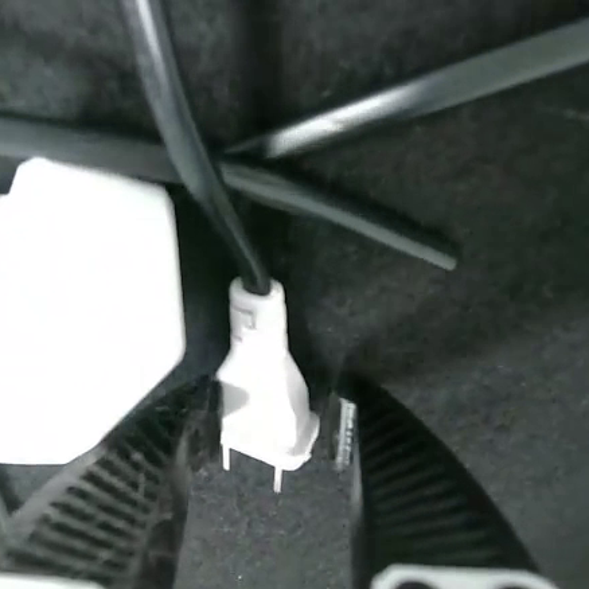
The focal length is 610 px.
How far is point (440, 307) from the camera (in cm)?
10.9
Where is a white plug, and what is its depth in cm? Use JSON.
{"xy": [264, 370], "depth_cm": 11.1}
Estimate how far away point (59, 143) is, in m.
0.08
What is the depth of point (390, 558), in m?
0.08
